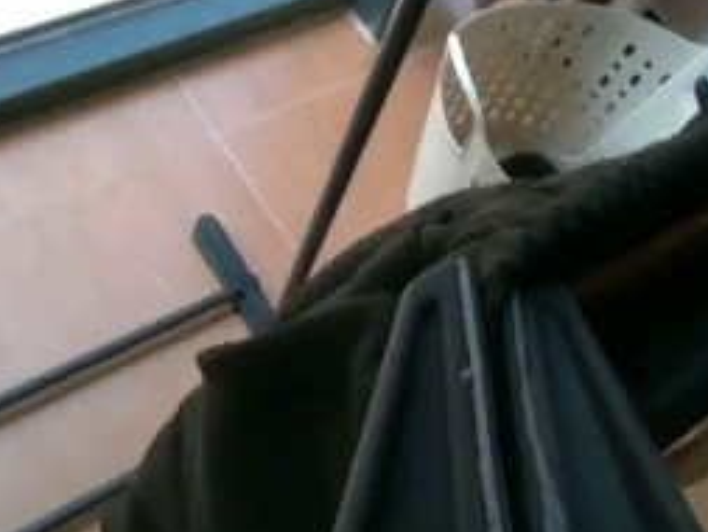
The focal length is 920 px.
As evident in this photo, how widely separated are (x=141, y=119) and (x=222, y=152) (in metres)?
0.122

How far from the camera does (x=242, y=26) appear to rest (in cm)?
143.3

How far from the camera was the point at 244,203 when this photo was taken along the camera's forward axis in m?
1.321

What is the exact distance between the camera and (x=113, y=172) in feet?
4.225

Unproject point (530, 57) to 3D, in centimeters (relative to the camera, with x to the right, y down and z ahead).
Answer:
(25.3, -29.4, 129.6)

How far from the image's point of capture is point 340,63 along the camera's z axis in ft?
4.867

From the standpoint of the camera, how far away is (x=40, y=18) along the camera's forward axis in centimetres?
131.8

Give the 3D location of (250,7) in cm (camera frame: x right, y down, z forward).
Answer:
(-15.4, -39.3, 143.4)

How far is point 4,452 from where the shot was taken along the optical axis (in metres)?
1.081

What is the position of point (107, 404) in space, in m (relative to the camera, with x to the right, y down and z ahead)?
(-0.302, 0.173, 1.138)

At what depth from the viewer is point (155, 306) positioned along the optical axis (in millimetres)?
1214

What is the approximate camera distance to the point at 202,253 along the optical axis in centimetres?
126.4

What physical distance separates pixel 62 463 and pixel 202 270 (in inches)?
12.44

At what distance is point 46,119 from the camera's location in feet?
4.252
